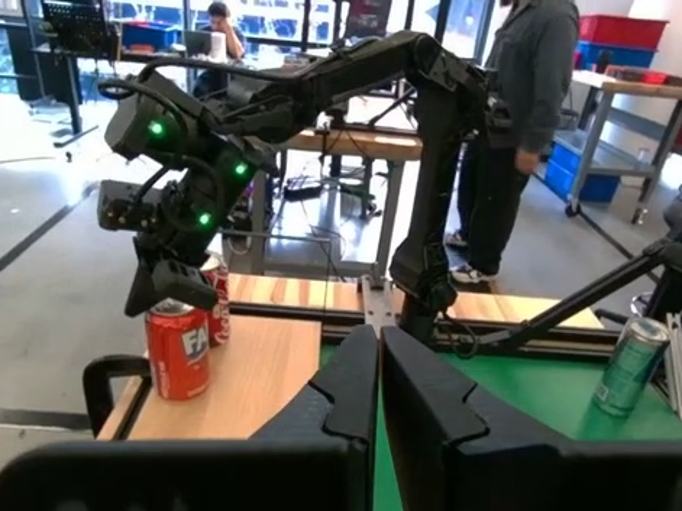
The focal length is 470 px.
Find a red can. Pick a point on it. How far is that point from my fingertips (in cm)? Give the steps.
Where the fingertips would meet: at (377, 347), depth: about 11.0 cm
Red can: at (175, 320), depth: about 49.6 cm
Forward = object depth - fingertip depth = 49.6 - 11.0 = 38.6 cm
Right of the fingertips: about -17.7 cm
Down from the fingertips: about 3.9 cm
Distance = sqrt(forward^2 + right^2 + down^2) = sqrt(38.6^2 + (-17.7)^2 + 3.9^2) = 42.6 cm
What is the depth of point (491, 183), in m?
2.027
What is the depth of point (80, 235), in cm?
273.0
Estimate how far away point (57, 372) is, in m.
1.737
